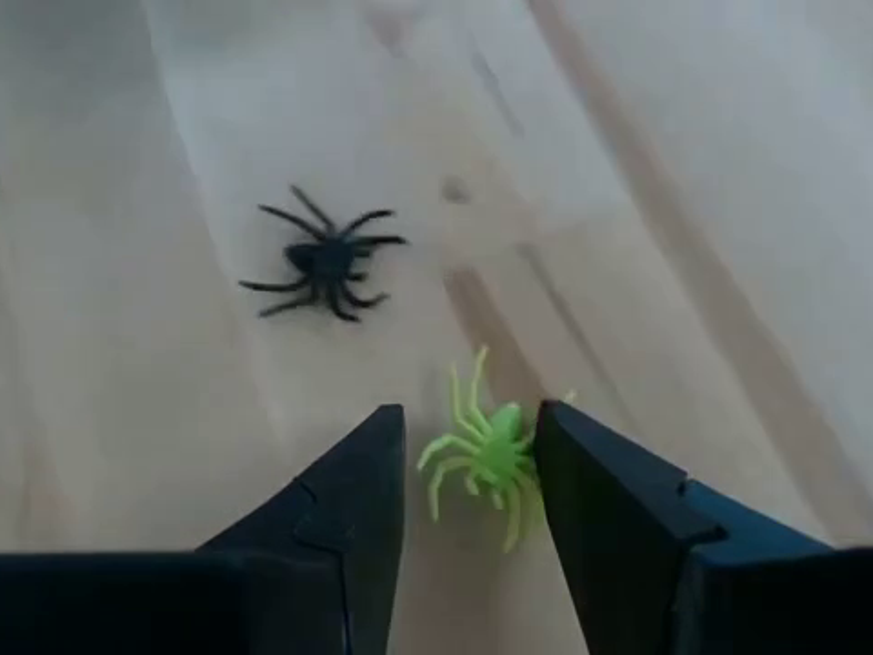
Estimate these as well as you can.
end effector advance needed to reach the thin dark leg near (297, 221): 0.034 meters
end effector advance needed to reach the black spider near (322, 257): 0.029 meters
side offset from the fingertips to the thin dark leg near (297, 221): Left by 0.039 meters
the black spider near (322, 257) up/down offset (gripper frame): Up by 0.025 meters
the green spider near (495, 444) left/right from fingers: Right by 0.003 meters
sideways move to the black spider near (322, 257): Left by 0.033 meters
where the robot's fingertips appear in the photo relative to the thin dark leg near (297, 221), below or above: Below
